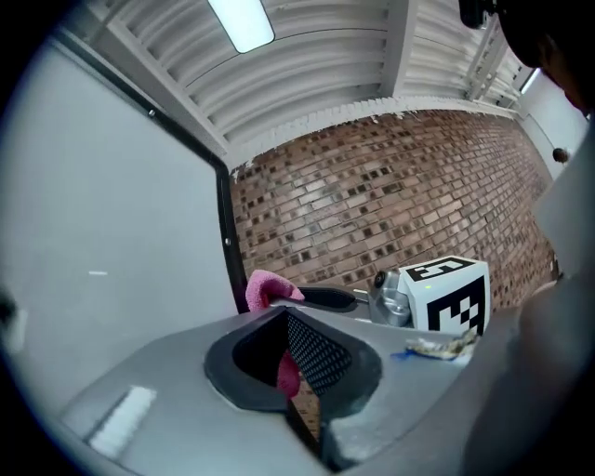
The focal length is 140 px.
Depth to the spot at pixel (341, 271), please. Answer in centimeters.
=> 67.3 cm.
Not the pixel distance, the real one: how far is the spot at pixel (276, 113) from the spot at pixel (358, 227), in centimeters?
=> 123.1 cm.
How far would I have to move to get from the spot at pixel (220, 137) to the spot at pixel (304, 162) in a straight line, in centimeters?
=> 85.4 cm.
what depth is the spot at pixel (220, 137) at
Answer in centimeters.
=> 99.3 cm.
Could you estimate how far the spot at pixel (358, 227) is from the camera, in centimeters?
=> 69.5 cm.
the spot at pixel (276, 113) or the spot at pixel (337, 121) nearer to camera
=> The spot at pixel (337, 121).
